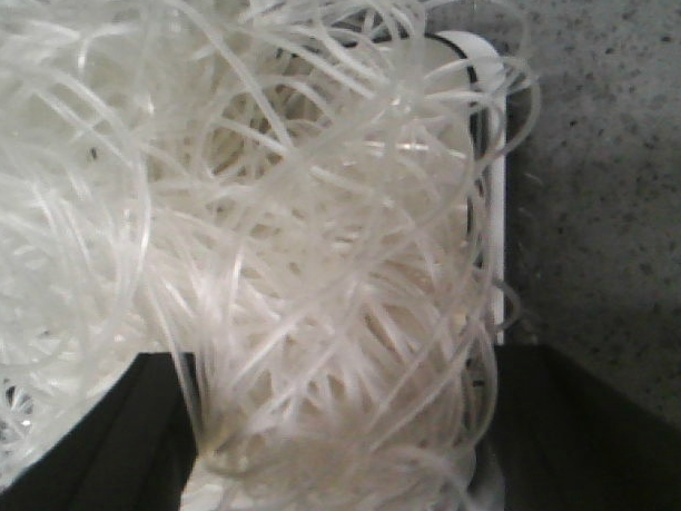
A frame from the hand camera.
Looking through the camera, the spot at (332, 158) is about 13 cm away.
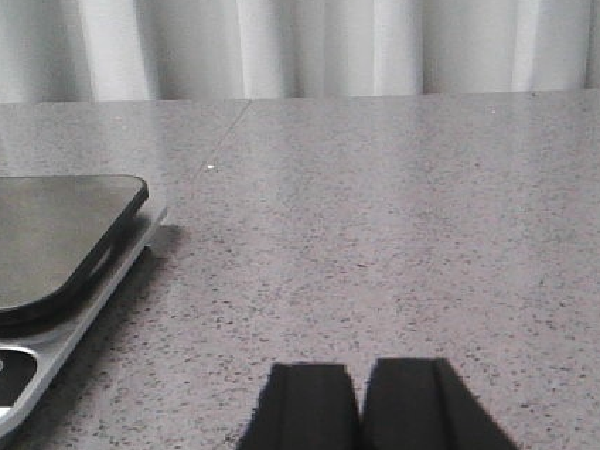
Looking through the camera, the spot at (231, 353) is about 30 cm away.
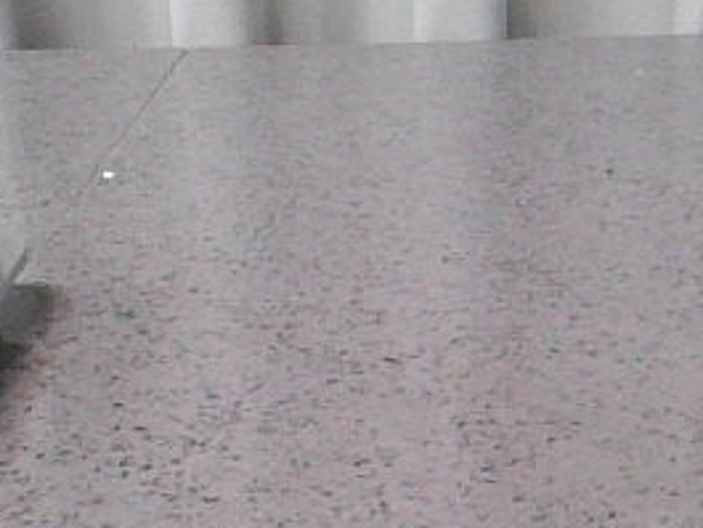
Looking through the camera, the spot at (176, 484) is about 31 cm away.
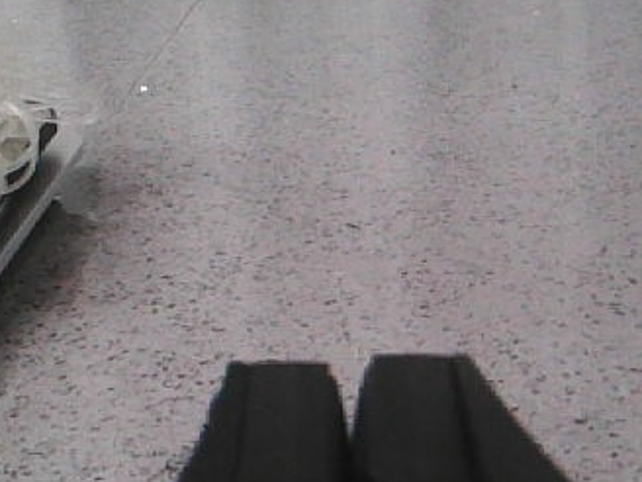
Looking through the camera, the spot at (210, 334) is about 31 cm away.
